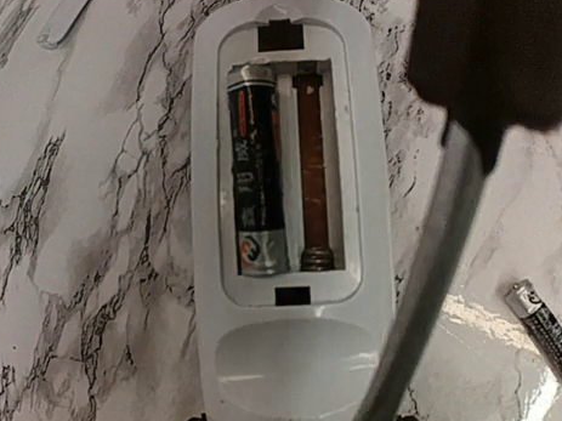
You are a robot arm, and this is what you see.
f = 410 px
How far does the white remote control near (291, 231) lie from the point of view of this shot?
8.3 cm
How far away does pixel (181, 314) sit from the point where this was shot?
14.8 cm
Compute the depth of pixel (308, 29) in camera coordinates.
8.7 cm
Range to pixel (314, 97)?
8.8 cm
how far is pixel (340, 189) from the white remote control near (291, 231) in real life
1.3 cm
